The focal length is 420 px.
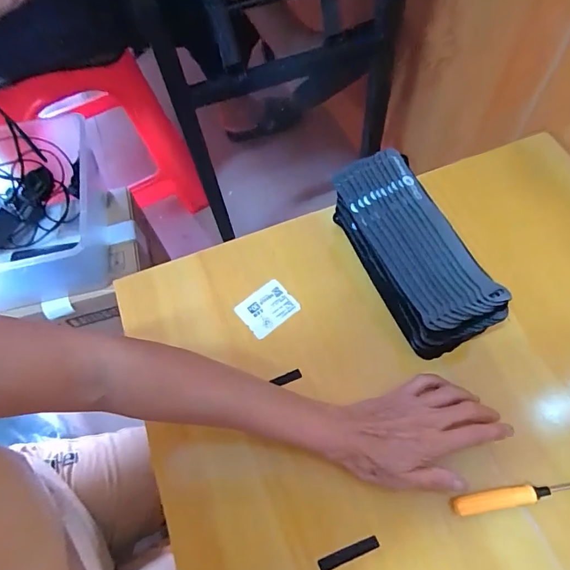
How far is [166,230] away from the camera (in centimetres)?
138.1

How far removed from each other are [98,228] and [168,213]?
544mm

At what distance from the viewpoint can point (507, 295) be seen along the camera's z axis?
370mm

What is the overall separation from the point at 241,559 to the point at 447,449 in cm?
21.8

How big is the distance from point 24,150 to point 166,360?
625 mm

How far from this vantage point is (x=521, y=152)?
0.533 m

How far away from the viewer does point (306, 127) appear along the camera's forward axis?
125.5 centimetres

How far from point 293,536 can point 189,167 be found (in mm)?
951

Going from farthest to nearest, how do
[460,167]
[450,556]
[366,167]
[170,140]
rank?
[170,140] → [460,167] → [366,167] → [450,556]

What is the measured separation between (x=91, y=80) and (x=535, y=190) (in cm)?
82.6

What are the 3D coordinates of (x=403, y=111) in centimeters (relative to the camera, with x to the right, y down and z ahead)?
(26.2, -38.1, 91.6)

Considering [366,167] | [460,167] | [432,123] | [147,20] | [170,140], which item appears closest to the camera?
[366,167]

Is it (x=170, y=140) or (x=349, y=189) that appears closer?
(x=349, y=189)

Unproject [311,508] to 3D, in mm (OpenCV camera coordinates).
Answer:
(27, 220, 408)

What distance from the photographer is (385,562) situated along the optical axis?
364mm

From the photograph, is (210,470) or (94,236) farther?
(94,236)

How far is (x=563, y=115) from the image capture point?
0.591m

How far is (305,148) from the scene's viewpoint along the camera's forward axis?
4.309ft

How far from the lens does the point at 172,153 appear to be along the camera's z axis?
1096 mm

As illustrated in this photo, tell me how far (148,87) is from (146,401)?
33.80 inches

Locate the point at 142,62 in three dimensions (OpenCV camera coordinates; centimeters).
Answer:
(-30.4, -47.8, 92.3)

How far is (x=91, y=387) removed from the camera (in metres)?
0.308

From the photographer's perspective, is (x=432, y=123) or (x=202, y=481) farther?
(x=432, y=123)
